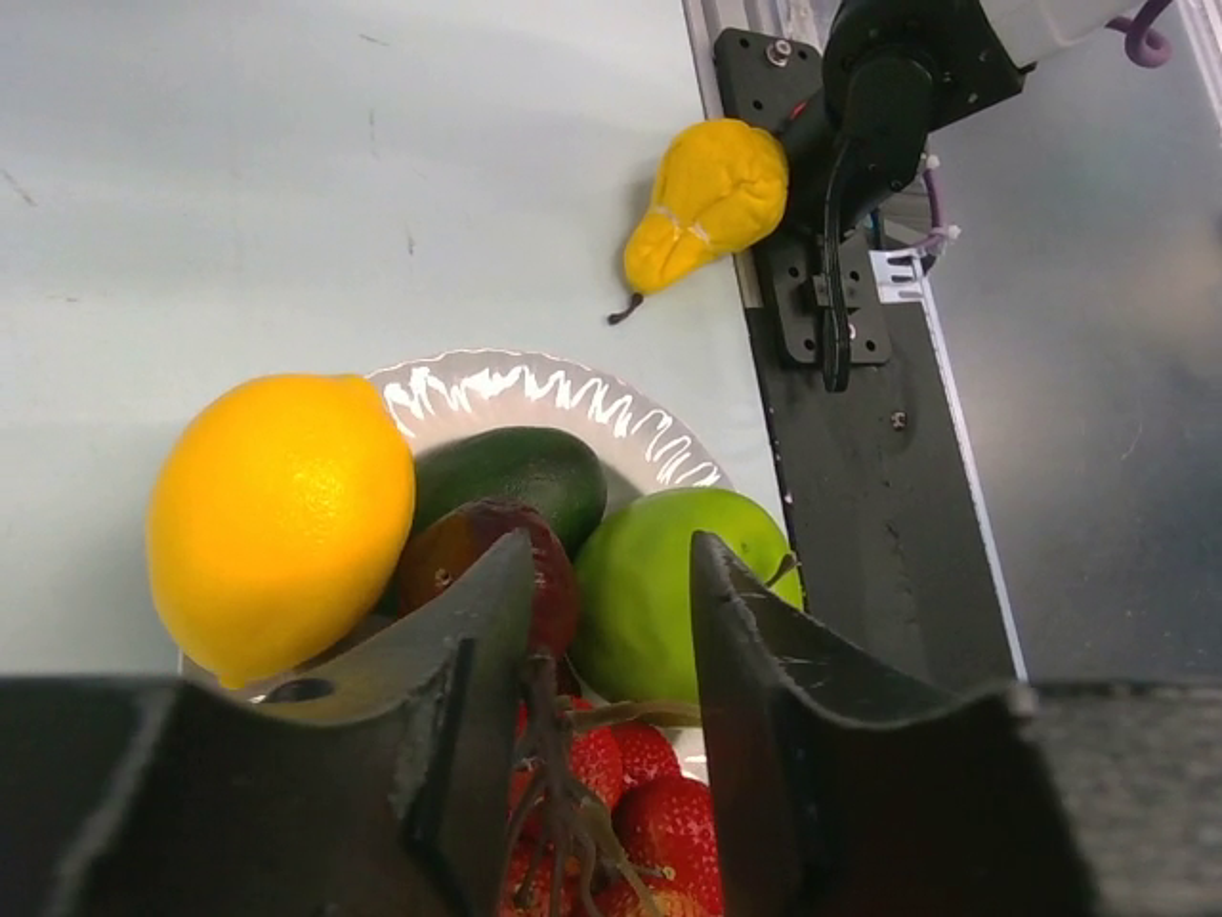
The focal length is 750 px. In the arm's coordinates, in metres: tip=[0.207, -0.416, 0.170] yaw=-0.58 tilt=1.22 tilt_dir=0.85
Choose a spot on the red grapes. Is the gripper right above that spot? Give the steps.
Red grapes: pixel (631, 803)
Going straight down, the gripper lands at: (471, 625)
Offset right in the image ≈ 0.030 m
Offset up in the image ≈ -0.055 m
Image right, in the arm's axes = (cos(yaw), sin(yaw)) = (cos(-0.58), sin(-0.58)) = (0.836, -0.548)
Image up, in the arm's axes = (-sin(yaw), cos(yaw)) = (0.548, 0.836)
Move = offset right × image right + offset up × image up = 0.030 × (0.836, -0.548) + (-0.055) × (0.548, 0.836) = (-0.005, -0.062) m
Target = tip + move = (0.207, -0.416) + (-0.005, -0.062) = (0.202, -0.478) m
Length of the move = √((-0.005)² + (-0.062)²) = 0.062 m
Lined up (within 0.02 m)? 0.062 ≥ 0.02, so no
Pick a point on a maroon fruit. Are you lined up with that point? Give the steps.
Maroon fruit: pixel (552, 581)
Going straight down, the gripper lands at: (471, 625)
Offset right in the image ≈ 0.004 m
Offset up in the image ≈ 0.003 m
Image right, in the arm's axes = (cos(yaw), sin(yaw)) = (cos(-0.58), sin(-0.58)) = (0.836, -0.548)
Image up, in the arm's axes = (-sin(yaw), cos(yaw)) = (0.548, 0.836)
Move = offset right × image right + offset up × image up = 0.004 × (0.836, -0.548) + 0.003 × (0.548, 0.836) = (0.005, 0.000) m
Target = tip + move = (0.207, -0.416) + (0.005, 0.000) = (0.212, -0.416) m
Length of the move = √(0.005² + 0.000²) = 0.005 m
Lined up (within 0.02 m)? 0.005 < 0.02, so yes
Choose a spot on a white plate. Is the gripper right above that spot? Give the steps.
White plate: pixel (516, 383)
Going straight down, the gripper lands at: (471, 625)
Offset right in the image ≈ 0.006 m
Offset up in the image ≈ 0.086 m
Image right, in the arm's axes = (cos(yaw), sin(yaw)) = (cos(-0.58), sin(-0.58)) = (0.836, -0.548)
Image up, in the arm's axes = (-sin(yaw), cos(yaw)) = (0.548, 0.836)
Move = offset right × image right + offset up × image up = 0.006 × (0.836, -0.548) + 0.086 × (0.548, 0.836) = (0.052, 0.069) m
Target = tip + move = (0.207, -0.416) + (0.052, 0.069) = (0.259, -0.347) m
Length of the move = √(0.052² + 0.069²) = 0.086 m
Lined up (within 0.02 m)? 0.086 ≥ 0.02, so no
